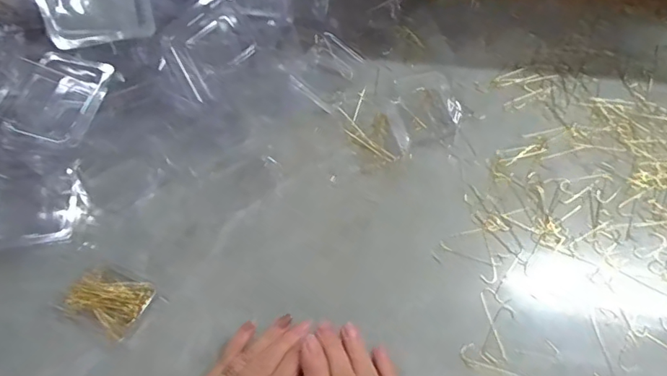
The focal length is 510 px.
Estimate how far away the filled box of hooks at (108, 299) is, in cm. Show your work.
Endpoints: (74, 281), (140, 317)
True span ≈ 6.5 cm
Span in the image = √((140 - 74)² + (317 - 281)²) = 75 px
Distance = focal length · true span / span in the image = 510 · 6.5 / 75 = 44.2 cm
